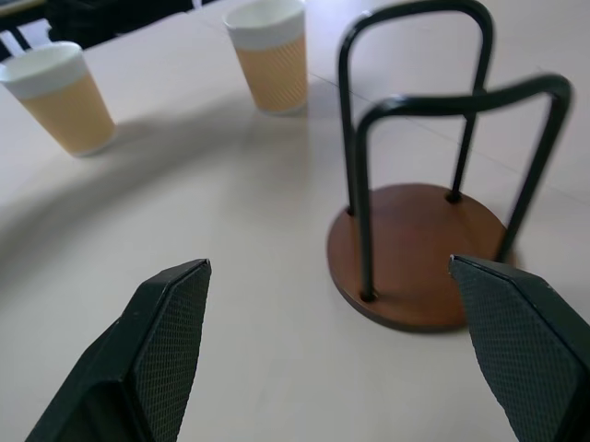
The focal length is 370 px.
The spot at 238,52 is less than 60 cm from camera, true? Yep.
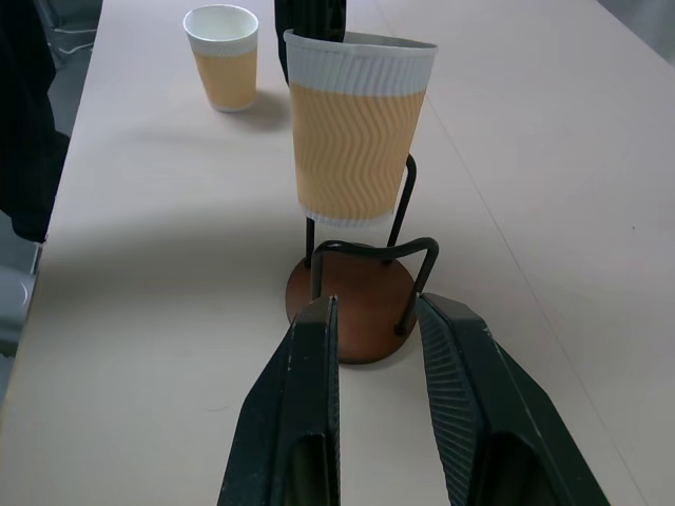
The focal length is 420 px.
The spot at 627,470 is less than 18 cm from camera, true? Nope.
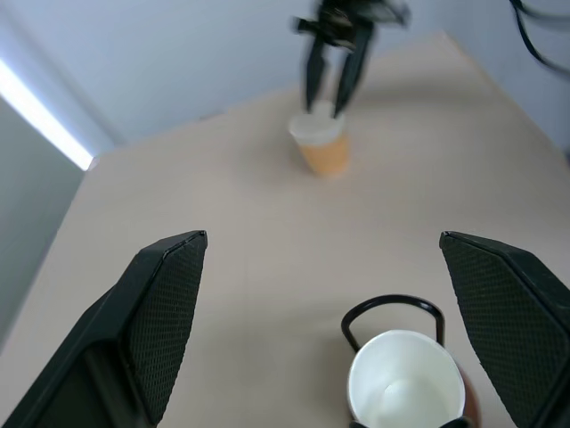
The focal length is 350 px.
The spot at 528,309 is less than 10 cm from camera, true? Yep.
